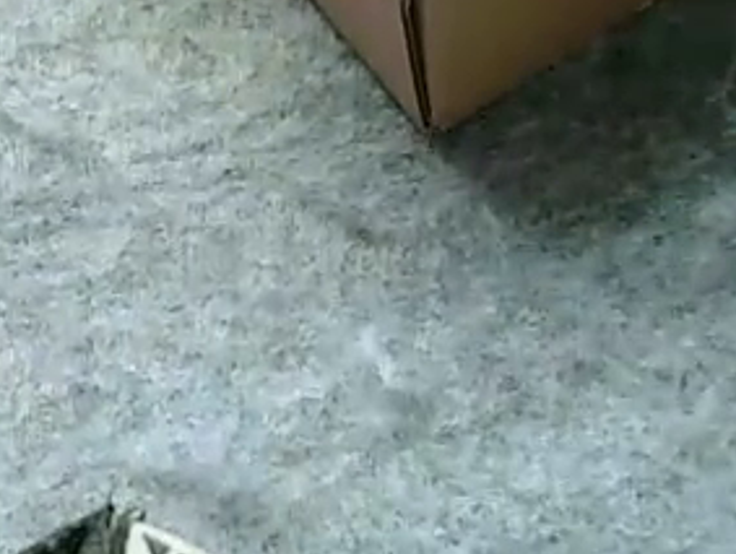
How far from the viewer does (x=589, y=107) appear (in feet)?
0.629

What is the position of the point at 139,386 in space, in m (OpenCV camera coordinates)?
(-0.036, 0.017, 0.180)

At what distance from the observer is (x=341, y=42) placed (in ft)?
0.669

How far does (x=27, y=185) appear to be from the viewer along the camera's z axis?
0.200 metres

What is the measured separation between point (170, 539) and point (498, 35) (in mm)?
91

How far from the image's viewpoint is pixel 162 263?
18.9cm

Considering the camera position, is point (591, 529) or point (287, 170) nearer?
point (591, 529)

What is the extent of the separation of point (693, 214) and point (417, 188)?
4.0 centimetres

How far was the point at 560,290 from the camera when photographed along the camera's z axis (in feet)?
0.587

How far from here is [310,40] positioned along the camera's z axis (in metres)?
0.205

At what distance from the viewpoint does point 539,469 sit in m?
0.168

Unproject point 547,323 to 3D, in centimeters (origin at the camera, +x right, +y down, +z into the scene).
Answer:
(2.6, 0.7, 17.7)

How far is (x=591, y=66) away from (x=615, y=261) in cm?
3.4

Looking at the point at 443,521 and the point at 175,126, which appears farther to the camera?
the point at 175,126

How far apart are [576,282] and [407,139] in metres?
0.036

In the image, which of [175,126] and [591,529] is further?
[175,126]

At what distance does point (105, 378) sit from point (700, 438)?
87 mm

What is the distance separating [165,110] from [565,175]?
2.67 inches

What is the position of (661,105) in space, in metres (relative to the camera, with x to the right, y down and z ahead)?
(0.044, -0.026, 0.190)

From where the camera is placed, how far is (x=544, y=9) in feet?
0.576

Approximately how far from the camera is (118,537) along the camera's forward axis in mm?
123
